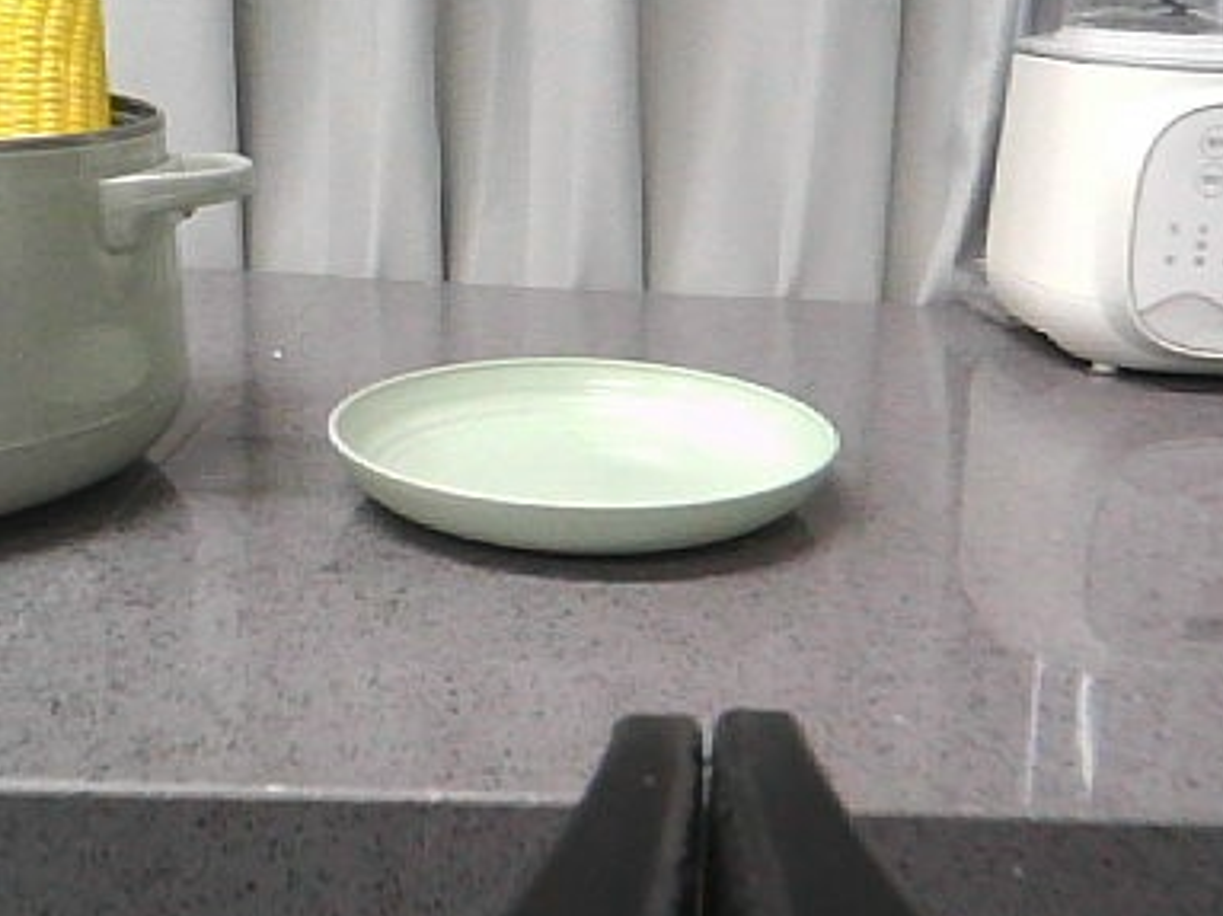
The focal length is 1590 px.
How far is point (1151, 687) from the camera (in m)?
0.490
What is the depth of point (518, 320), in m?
0.918
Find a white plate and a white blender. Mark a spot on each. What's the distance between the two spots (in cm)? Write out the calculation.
White plate: at (573, 454), depth ≈ 65.1 cm
White blender: at (1205, 167), depth ≈ 80.0 cm
Difference in the image plane ≈ 33.5 cm
Depth difference = 80.0 - 65.1 = 14.9 cm
Distance = √(difference in the image plane² + depth difference²) = √(33.5² + 14.9²) = 36.7 cm
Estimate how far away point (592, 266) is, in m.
1.007
